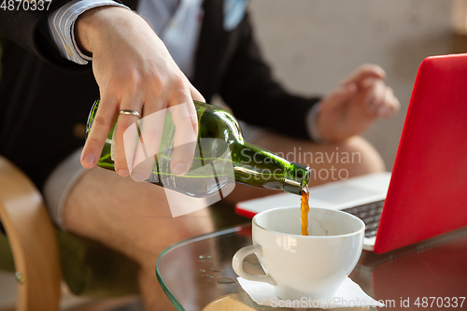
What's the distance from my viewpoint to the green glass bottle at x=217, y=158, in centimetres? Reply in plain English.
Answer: The green glass bottle at x=217, y=158 lies at roughly 65.7 centimetres from the camera.
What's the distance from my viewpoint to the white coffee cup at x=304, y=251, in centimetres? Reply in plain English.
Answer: The white coffee cup at x=304, y=251 lies at roughly 57.3 centimetres from the camera.
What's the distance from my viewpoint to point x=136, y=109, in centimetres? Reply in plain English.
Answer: Point x=136, y=109 lies at roughly 58.1 centimetres from the camera.
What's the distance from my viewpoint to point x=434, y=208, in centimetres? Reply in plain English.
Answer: Point x=434, y=208 lies at roughly 71.4 centimetres from the camera.
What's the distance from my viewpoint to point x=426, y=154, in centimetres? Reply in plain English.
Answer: Point x=426, y=154 lies at roughly 66.8 centimetres from the camera.
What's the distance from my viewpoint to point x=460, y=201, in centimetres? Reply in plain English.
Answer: Point x=460, y=201 lies at roughly 74.2 centimetres from the camera.
